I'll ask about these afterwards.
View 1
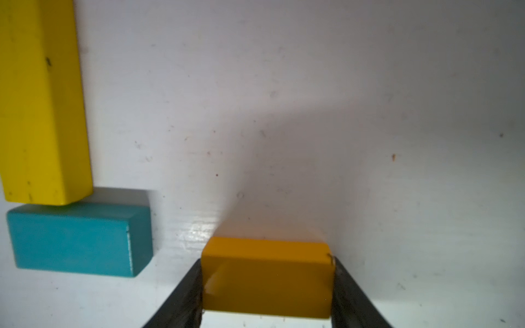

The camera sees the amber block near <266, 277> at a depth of 0.080 metres.
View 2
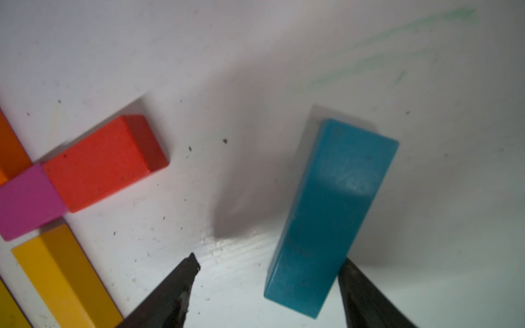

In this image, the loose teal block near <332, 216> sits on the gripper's right.
